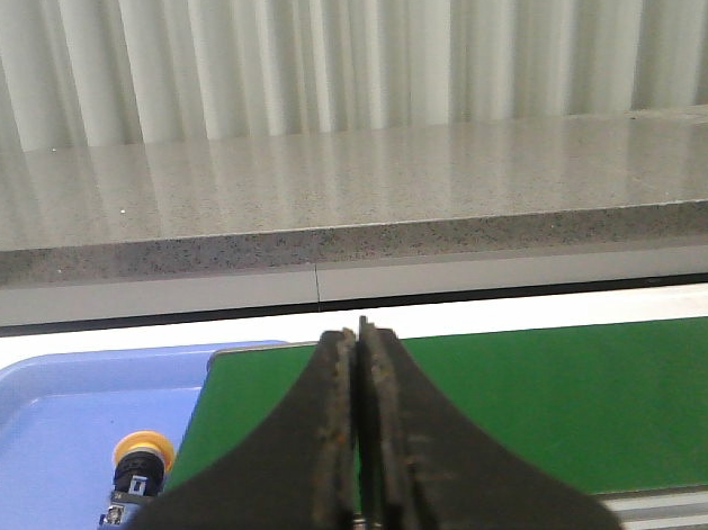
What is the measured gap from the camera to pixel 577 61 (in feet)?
3.243

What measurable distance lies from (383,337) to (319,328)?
0.450m

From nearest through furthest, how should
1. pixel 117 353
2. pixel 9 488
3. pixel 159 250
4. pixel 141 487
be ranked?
pixel 141 487 < pixel 9 488 < pixel 117 353 < pixel 159 250

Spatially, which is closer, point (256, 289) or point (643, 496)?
point (643, 496)

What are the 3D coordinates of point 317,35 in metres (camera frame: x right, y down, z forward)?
(-0.062, -0.398, 0.949)

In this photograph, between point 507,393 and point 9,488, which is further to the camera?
point 9,488

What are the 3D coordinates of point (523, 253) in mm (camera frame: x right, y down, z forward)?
(174, -12, 568)

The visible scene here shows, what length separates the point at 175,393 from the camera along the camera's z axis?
46.5 cm

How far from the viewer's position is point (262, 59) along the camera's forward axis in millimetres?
967

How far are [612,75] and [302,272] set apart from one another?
0.756 meters

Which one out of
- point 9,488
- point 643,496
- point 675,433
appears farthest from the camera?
point 9,488

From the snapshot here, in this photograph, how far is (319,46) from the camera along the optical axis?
95.7cm

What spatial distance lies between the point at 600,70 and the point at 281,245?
756mm

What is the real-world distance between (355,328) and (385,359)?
456mm

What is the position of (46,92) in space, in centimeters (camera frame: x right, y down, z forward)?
(-55.9, -31.4, 100.8)

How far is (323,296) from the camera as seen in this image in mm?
584

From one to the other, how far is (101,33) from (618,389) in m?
1.005

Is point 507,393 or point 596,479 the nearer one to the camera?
point 596,479

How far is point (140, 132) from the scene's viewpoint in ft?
3.439

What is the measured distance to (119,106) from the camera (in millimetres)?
1033

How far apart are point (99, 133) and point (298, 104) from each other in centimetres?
37.7

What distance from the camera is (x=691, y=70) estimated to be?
0.991 m

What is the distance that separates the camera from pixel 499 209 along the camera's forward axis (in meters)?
0.564
